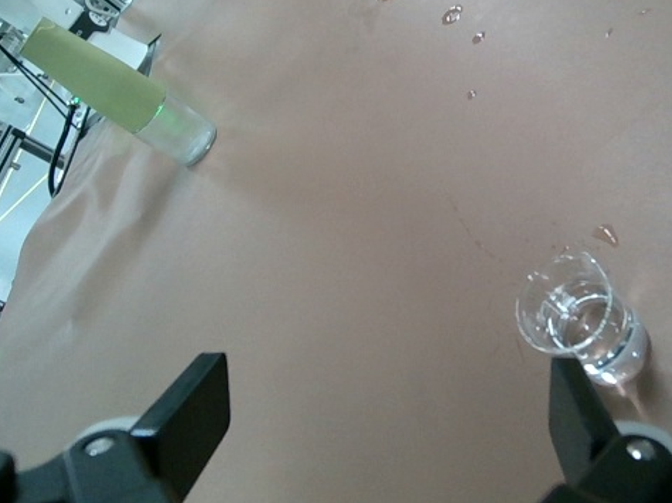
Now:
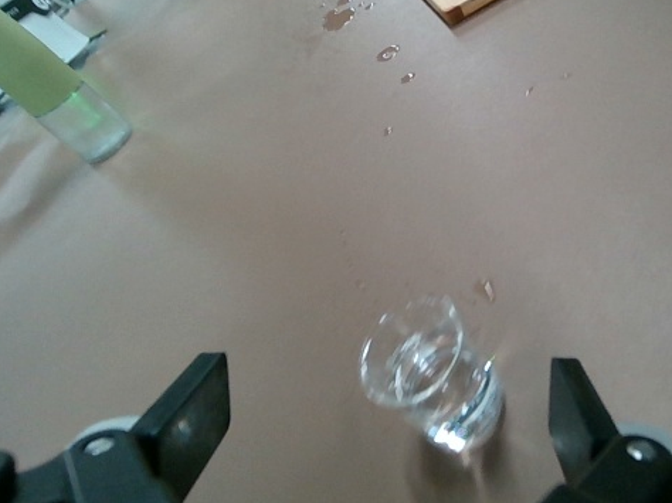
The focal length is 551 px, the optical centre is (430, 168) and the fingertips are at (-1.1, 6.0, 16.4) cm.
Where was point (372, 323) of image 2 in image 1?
[504, 280]
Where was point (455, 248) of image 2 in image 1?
[568, 200]
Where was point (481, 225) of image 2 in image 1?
[589, 174]
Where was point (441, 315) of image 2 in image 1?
[582, 268]
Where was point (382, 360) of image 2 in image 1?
[533, 313]
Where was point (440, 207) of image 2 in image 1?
[543, 162]
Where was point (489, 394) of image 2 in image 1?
[634, 332]
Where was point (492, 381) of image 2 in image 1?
[635, 321]
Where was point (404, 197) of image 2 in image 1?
[505, 157]
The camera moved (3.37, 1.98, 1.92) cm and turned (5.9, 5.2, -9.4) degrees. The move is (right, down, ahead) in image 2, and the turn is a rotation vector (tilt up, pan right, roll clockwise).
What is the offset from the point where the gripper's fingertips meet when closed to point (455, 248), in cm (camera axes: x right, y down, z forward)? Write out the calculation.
Same point in image 1: (568, 200)
Lens distortion: small
Corrected for the turn = (568, 200) rotated by (-5.9, -5.2, 9.4) degrees = (506, 274)
Parallax in x = 506 - 455 = 51 px
Pixels from centre = 506 - 430 = 76 px
Depth = (focal length * move right - pixels from centre * move ahead) / parallax = (551 * 3.37 - 76 * 1.92) / 51 = (1856.87 - 145.92) / 51 = 1710.95 / 51 = 33.5 cm
Right of the camera = (x - centre x) * depth / focal length = (455 - 430) * 33.5 / 551 = 1.5 cm
Down from the camera = (y - centre y) * depth / focal length = (248 - 168) * 33.5 / 551 = 4.9 cm
From the fingertips = (right, down, depth) - fingertips = (1.5, 4.9, 33.5) - (-1.1, 6.0, 16.4) = (2.6, -1.1, 17.1) cm
Would the fingertips close on that exact spot? no
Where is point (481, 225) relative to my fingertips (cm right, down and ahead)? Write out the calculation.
Same point in image 1: (589, 174)
Lens distortion: small
Corrected for the turn = (589, 174) rotated by (-5.9, -5.2, 9.4) degrees = (530, 252)
Parallax in x = 530 - 481 = 49 px
Pixels from centre = 530 - 430 = 100 px
Depth = (focal length * move right - pixels from centre * move ahead) / parallax = (551 * 3.37 - 100 * 1.92) / 49 = (1856.87 - 192) / 49 = 1664.87 / 49 = 34.0 cm
Right of the camera = (x - centre x) * depth / focal length = (481 - 430) * 34.0 / 551 = 3.1 cm
Down from the camera = (y - centre y) * depth / focal length = (225 - 168) * 34.0 / 551 = 3.5 cm
From the fingertips = (right, down, depth) - fingertips = (3.1, 3.5, 34.0) - (-1.1, 6.0, 16.4) = (4.2, -2.5, 17.6) cm
Would the fingertips close on that exact spot? no
